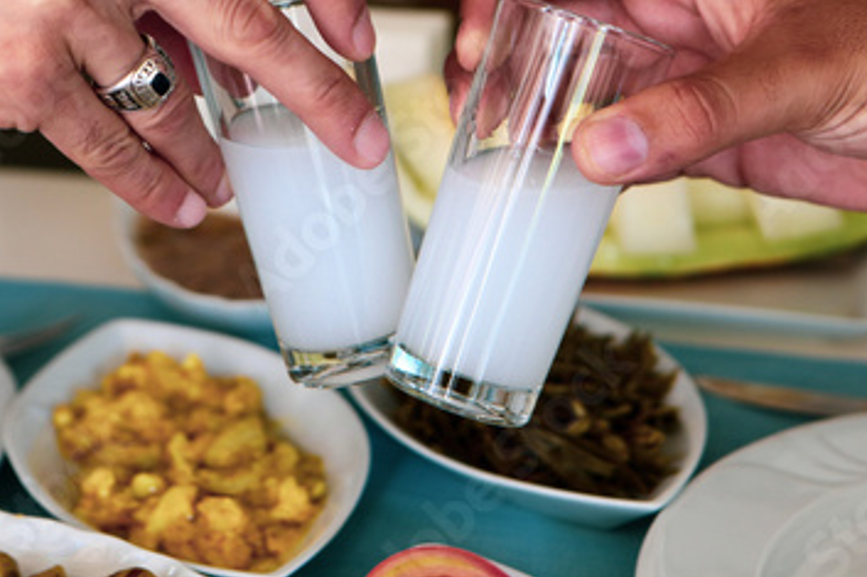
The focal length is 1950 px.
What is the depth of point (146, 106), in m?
0.677
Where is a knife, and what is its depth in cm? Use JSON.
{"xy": [794, 398], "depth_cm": 78.7}
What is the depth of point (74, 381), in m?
0.784
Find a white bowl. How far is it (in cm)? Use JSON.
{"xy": [219, 357], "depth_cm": 81.0}
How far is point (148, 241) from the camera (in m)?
0.918
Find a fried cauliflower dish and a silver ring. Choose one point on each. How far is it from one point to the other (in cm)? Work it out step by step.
Fried cauliflower dish: pixel (190, 465), depth ≈ 72.6 cm
Silver ring: pixel (143, 82), depth ≈ 66.6 cm
Difference across the image ≈ 14.0 cm
Depth difference = 72.6 - 66.6 = 6.0 cm
Straight-line distance = √(difference across the image² + depth difference²) = √(14.0² + 6.0²) = 15.2 cm
